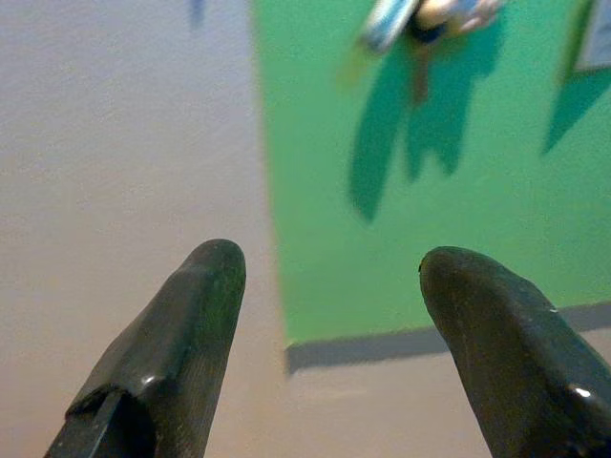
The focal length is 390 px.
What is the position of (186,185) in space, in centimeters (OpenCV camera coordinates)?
(-7.3, -2.6, 22.9)

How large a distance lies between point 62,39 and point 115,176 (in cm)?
7.2

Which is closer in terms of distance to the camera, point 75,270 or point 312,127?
point 312,127

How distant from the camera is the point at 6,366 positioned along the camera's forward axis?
280 millimetres

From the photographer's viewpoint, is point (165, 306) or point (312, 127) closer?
point (165, 306)

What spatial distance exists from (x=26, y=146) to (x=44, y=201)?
33 millimetres

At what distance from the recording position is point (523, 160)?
24.0 cm

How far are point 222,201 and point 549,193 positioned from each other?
21.2 cm

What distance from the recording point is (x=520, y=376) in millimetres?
63

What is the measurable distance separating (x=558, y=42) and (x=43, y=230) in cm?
31.5

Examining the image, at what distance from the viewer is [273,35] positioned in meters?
0.19

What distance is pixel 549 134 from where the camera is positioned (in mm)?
234

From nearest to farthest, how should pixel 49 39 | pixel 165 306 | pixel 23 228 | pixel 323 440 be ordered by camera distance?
pixel 165 306, pixel 49 39, pixel 23 228, pixel 323 440

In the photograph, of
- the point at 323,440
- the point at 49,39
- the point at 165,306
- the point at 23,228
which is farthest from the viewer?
the point at 323,440

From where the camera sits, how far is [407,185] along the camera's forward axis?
0.24 m

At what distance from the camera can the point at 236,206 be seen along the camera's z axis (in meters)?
0.24

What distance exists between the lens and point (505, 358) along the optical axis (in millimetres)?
67

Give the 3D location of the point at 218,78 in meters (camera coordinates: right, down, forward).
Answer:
(-0.048, -0.078, 0.201)

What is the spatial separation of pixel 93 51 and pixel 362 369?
289mm

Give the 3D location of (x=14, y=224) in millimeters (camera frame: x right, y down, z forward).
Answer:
(-176, -3, 230)

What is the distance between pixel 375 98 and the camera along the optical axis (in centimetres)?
20.8

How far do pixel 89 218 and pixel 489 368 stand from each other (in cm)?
23.4

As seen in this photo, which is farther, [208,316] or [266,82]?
[266,82]
